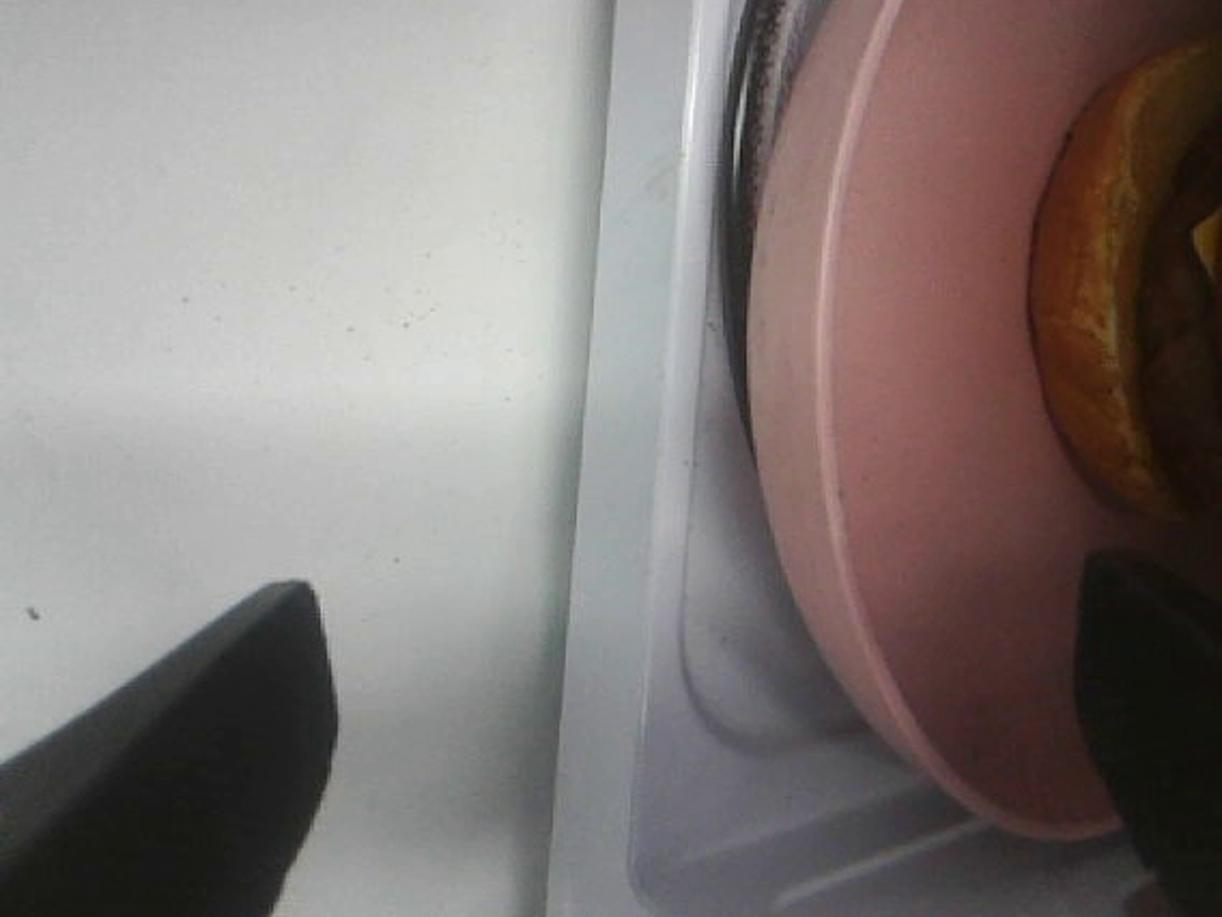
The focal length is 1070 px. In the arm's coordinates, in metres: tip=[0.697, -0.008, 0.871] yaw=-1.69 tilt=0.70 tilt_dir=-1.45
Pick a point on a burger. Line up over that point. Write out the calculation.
Burger: pixel (1205, 295)
Where the gripper would land: (341, 448)
Offset right in the image ≈ 0.122 m
Offset up in the image ≈ 0.029 m
Image right, in the arm's axes = (cos(yaw), sin(yaw)) = (cos(-1.69), sin(-1.69)) = (-0.119, -0.993)
Image up, in the arm's axes = (-sin(yaw), cos(yaw)) = (0.993, -0.119)
Move = offset right * image right + offset up * image up = 0.122 * (-0.119, -0.993) + 0.029 * (0.993, -0.119) = (0.014, -0.125) m
Goal = tip + move = (0.697, -0.008) + (0.014, -0.125) = (0.711, -0.133) m
Length of the move = sqrt(0.014^2 + (-0.125)^2) = 0.126 m
Lined up before moving (within 0.02 m)? 0.126 >= 0.02, so no
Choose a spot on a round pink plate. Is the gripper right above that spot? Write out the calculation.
Round pink plate: pixel (926, 425)
Where the gripper would land: (341, 448)
Offset right in the image ≈ 0.098 m
Offset up in the image ≈ 0.000 m
Image right, in the arm's axes = (cos(yaw), sin(yaw)) = (cos(-1.69), sin(-1.69)) = (-0.119, -0.993)
Image up, in the arm's axes = (-sin(yaw), cos(yaw)) = (0.993, -0.119)
Move = offset right * image right + offset up * image up = 0.098 * (-0.119, -0.993) + 0.000 * (0.993, -0.119) = (-0.012, -0.097) m
Goal = tip + move = (0.697, -0.008) + (-0.012, -0.097) = (0.685, -0.105) m
Length of the move = sqrt((-0.012)^2 + (-0.097)^2) = 0.098 m
Lined up (within 0.02 m)? 0.098 >= 0.02, so no
